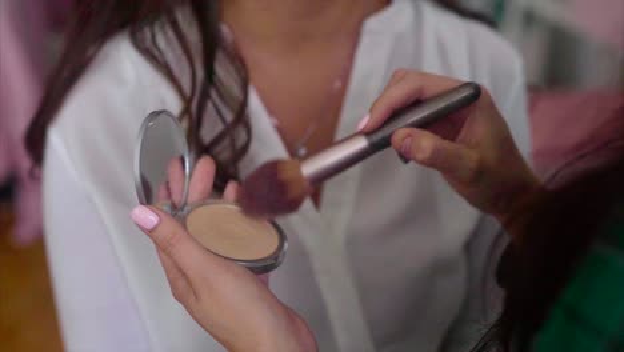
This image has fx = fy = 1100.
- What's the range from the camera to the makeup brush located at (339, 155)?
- Around 70.9 centimetres.
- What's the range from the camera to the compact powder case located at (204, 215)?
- Around 70.3 centimetres.
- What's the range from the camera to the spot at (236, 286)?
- Around 66.9 centimetres.
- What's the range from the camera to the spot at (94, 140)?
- Around 81.8 centimetres.
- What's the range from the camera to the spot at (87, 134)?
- Around 82.3 centimetres.
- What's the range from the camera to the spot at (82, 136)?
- Around 82.2 centimetres.
